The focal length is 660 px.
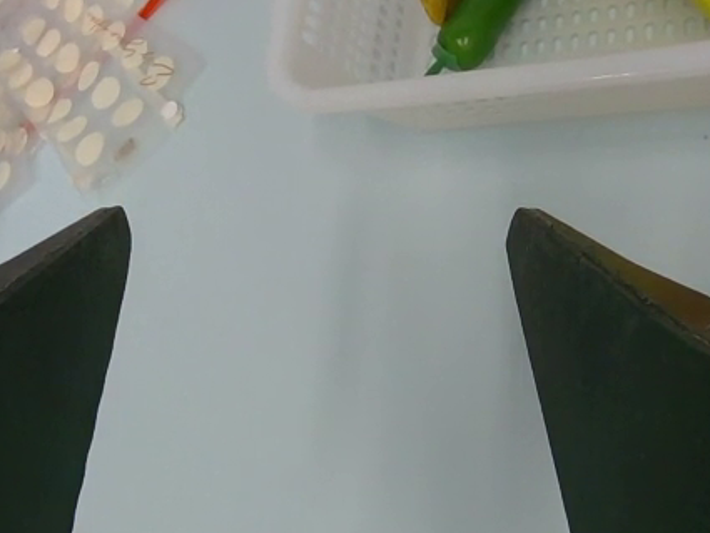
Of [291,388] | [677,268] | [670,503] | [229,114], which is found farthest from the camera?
[229,114]

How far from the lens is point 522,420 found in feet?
1.10

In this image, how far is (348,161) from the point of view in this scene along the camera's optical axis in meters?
0.44

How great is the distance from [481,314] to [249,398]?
0.16 meters

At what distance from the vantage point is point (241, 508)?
15.43 inches

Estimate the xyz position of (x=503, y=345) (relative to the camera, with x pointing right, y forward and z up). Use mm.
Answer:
(82, 351, -40)

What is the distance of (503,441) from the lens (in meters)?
0.34

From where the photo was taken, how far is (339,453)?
0.38 m

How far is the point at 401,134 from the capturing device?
419mm

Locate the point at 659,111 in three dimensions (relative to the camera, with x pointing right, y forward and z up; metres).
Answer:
(0.168, 0.338, 0.086)

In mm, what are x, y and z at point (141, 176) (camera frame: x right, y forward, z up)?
(-191, 536, 85)

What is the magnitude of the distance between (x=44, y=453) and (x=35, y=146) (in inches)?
23.56

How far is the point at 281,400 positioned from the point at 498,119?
22.1cm

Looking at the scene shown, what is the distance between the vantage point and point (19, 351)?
0.294 feet

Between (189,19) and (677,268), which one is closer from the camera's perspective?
(677,268)

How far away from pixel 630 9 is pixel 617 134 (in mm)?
72

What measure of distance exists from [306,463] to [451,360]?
109 mm

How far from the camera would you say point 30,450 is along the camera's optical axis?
0.10m

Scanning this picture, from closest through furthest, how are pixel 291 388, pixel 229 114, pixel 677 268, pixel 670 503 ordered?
1. pixel 670 503
2. pixel 677 268
3. pixel 291 388
4. pixel 229 114

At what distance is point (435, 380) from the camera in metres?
0.36

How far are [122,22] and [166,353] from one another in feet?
1.12

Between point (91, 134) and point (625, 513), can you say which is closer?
point (625, 513)

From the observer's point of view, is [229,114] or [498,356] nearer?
[498,356]
